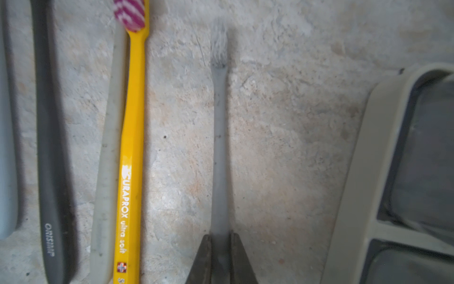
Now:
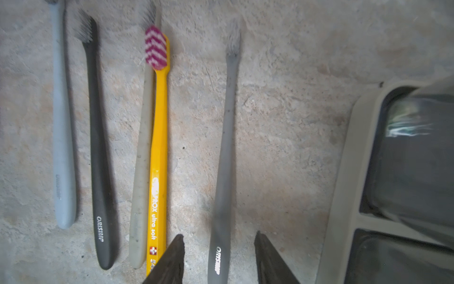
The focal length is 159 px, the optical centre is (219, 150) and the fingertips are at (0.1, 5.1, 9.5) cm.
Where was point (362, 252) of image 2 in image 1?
[377, 265]
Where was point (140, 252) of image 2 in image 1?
[105, 269]
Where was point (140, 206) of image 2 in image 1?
[106, 210]
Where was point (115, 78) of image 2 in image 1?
[73, 41]
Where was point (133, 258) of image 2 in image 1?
[96, 277]
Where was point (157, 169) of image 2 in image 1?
[128, 163]
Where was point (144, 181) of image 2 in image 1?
[111, 178]
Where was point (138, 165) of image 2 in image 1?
[103, 157]
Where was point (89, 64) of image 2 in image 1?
[35, 16]
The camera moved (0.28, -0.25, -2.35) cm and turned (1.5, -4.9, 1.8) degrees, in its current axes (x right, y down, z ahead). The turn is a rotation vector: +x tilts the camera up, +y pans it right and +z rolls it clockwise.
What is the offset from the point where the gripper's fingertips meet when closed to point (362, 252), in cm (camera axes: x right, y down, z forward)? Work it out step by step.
In image 1: (377, 265)
Lens distortion: small
Corrected for the turn = (377, 265) rotated by (-1.5, 4.9, -1.8) degrees = (415, 278)
Disparity in x = 415 - 362 = 53 px
Pixels from centre = 415 - 219 = 196 px
Depth = (focal length · move right - pixels from centre · move ahead) / disparity = (159 · 0.28 - 196 · (-2.35)) / 53 = (44.52 - (-460.6)) / 53 = 505.12 / 53 = 9.5 cm
Right of the camera ≈ 8.6 cm
Down from the camera ≈ 5.7 cm
From the fingertips = (right, down, depth) - fingertips = (8.6, 5.7, 9.5) - (0.1, 5.1, 9.5) = (8.5, 0.6, 0.0) cm
Between the fingers? no
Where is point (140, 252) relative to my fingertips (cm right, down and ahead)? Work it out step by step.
In image 1: (105, 269)
Lens distortion: small
Corrected for the turn = (105, 269) rotated by (-1.5, 4.9, -1.8) degrees = (126, 272)
Disparity in y = 272 - 252 = 20 px
Pixels from centre = 272 - 150 = 122 px
Depth = (focal length · move down - pixels from centre · move ahead) / disparity = (159 · (-0.25) - 122 · (-2.35)) / 20 = (-39.75 - (-286.7)) / 20 = 246.95 / 20 = 12.3 cm
Right of the camera ≈ -6.1 cm
Down from the camera ≈ 7.3 cm
From the fingertips = (right, down, depth) - fingertips = (-6.1, 7.3, 12.3) - (0.1, 5.1, 9.5) = (-6.2, 2.2, 2.8) cm
Between the fingers? no
